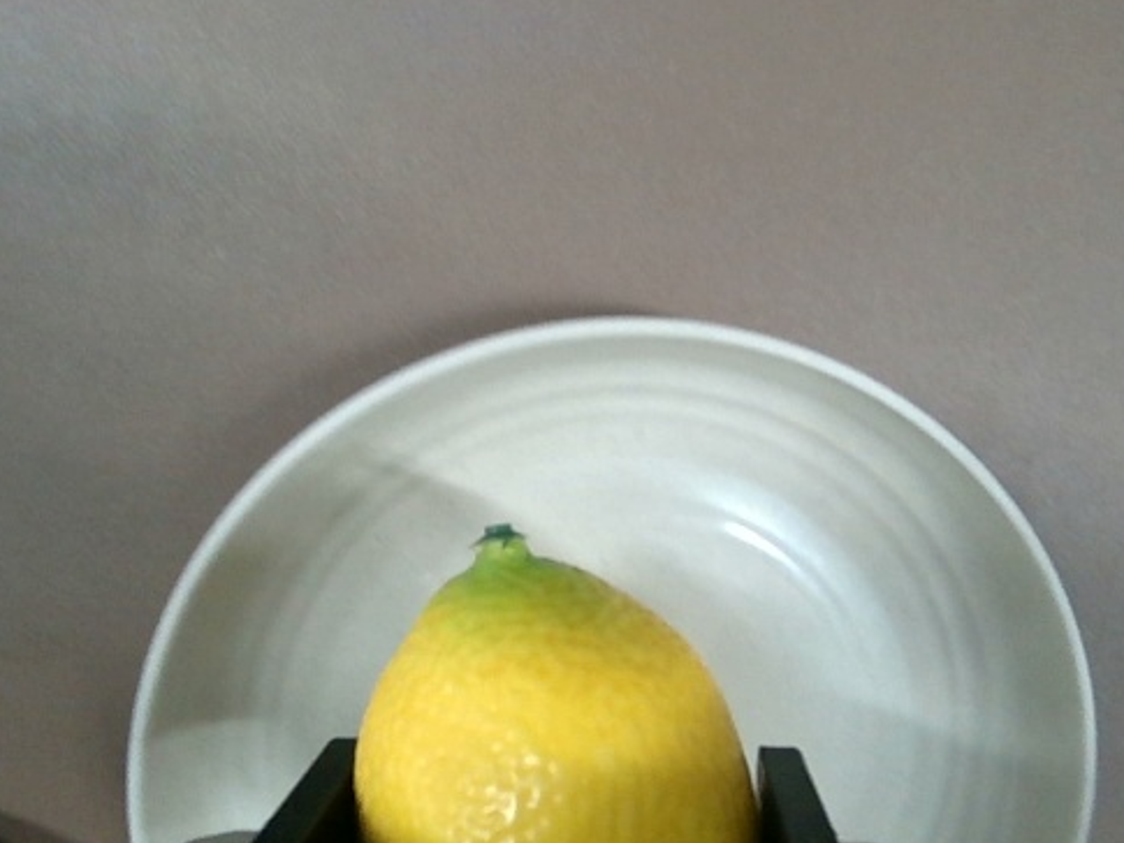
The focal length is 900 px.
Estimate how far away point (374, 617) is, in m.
0.186
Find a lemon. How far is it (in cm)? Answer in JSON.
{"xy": [559, 816], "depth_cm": 11.6}
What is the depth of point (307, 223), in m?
0.184
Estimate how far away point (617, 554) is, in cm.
19.0
